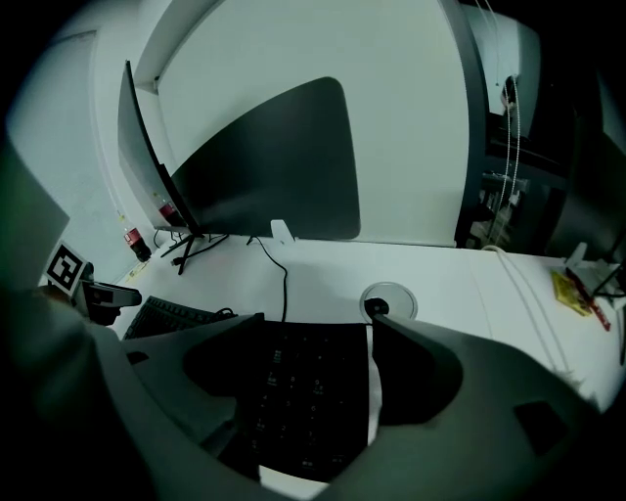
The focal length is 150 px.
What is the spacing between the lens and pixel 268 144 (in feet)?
0.63

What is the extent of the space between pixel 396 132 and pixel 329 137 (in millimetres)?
235

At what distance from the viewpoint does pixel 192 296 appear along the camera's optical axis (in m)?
0.24

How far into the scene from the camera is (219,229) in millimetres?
418

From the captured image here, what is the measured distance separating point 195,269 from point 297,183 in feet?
1.10

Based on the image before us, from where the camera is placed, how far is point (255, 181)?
246mm

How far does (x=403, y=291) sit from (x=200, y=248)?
0.56 m

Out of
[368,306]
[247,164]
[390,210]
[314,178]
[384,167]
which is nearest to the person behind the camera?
[368,306]

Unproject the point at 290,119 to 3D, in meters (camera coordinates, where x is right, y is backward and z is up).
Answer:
(-0.034, -0.161, 0.169)

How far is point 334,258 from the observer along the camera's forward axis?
245mm

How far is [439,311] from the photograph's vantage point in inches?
5.13

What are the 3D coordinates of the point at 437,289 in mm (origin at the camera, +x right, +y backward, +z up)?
(155, -153, -55)

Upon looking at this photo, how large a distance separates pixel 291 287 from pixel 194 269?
11.64 inches

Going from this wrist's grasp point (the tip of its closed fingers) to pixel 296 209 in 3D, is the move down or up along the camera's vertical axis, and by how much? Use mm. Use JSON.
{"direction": "up", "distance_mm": 117}

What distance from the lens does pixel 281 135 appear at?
0.18 meters

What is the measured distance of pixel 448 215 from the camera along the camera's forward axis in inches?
12.77

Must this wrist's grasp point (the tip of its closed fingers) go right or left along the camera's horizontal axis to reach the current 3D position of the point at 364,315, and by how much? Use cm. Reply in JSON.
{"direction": "right", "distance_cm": 6.2}

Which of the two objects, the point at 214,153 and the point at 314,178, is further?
the point at 214,153

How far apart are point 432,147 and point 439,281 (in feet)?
1.02

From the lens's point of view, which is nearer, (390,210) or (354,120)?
(354,120)

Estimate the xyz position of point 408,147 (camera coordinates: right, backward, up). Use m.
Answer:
(0.217, -0.275, 0.232)

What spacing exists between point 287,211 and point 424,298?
25.0 cm

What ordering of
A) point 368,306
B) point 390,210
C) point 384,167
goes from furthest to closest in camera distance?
point 390,210
point 384,167
point 368,306

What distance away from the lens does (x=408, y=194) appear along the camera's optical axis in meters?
0.34

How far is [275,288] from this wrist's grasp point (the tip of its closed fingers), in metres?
0.12

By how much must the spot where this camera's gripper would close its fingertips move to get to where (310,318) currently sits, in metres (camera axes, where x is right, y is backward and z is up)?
(0.001, -0.060, -0.034)

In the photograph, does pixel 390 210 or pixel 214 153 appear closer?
pixel 214 153
